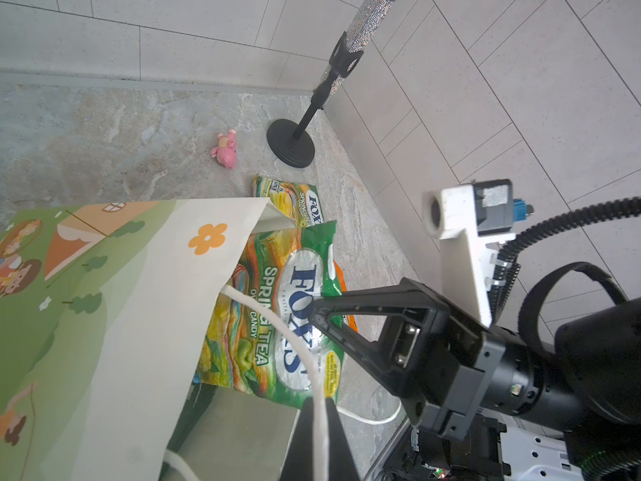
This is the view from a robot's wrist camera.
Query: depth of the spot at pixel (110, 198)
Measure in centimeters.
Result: Maybe 37.5 cm.
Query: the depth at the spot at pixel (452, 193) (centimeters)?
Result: Roughly 18.2 cm.
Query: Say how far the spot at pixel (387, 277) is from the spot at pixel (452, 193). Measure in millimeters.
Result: Estimated: 459 mm.
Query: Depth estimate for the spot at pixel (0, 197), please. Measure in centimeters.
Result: Roughly 31.0 cm.
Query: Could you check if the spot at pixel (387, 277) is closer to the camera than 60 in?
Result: yes
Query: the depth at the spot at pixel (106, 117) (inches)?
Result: Its depth is about 16.5 in.
